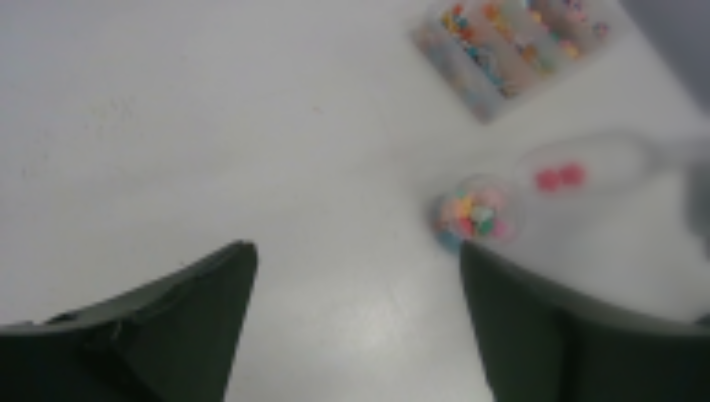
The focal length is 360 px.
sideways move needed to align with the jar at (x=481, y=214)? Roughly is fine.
Best guess: 13 cm to the right.
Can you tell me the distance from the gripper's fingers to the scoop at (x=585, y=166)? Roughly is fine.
The fingertips are 27 cm from the scoop at (x=585, y=166).
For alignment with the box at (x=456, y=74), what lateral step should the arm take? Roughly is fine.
Around 13 cm to the right.
